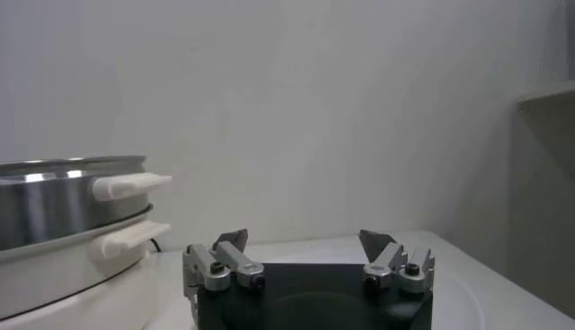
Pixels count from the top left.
### What's the distance to the steamer near [62, 202] from the camera position?
[A] 27.4 cm [B] 54.0 cm
A

### How far is pixel [465, 272] from me, looking through this camera?
[A] 4.3 cm [B] 9.4 cm [C] 45.4 cm [D] 20.7 cm
C

### Of the two, pixel [347, 139] and pixel [20, 232], which is closest to the camera?
[A] pixel [20, 232] [B] pixel [347, 139]
A

